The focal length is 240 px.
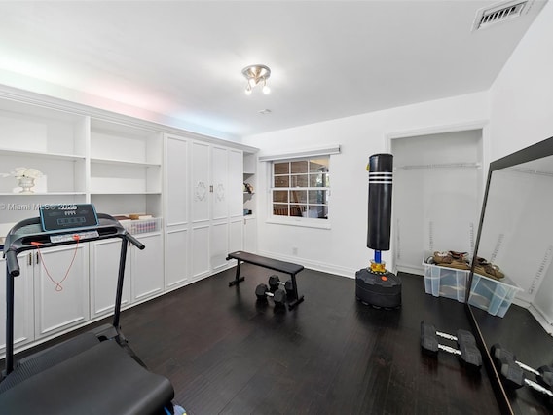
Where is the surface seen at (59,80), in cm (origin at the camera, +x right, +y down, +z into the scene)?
(-240, -140, 250)

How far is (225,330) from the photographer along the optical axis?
2.44 metres

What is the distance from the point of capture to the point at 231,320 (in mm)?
2644

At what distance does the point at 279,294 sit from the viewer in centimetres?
297

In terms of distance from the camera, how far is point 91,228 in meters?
1.65

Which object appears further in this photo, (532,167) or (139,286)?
(139,286)

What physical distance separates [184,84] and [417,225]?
405 cm

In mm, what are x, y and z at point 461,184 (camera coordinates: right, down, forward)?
(2762, -344, 3748)

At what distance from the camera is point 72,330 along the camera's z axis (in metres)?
2.35

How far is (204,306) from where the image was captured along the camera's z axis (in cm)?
293

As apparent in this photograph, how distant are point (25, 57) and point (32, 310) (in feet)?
7.68

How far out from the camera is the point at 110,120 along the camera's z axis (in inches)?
105

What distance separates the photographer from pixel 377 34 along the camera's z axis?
1.95m

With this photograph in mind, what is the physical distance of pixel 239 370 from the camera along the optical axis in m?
1.90

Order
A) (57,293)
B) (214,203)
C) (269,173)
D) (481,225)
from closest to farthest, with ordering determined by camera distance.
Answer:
(57,293), (481,225), (214,203), (269,173)

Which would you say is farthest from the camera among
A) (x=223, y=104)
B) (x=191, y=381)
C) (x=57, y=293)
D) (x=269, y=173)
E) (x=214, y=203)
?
(x=269, y=173)

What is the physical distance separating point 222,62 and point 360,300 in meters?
3.16

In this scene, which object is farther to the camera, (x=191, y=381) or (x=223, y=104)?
(x=223, y=104)

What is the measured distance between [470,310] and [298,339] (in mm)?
1914

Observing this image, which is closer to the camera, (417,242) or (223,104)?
(223,104)

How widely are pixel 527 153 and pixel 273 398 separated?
8.53 feet

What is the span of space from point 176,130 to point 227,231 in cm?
187

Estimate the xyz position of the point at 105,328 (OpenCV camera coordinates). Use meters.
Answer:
(-1.47, 1.03, 1.95)
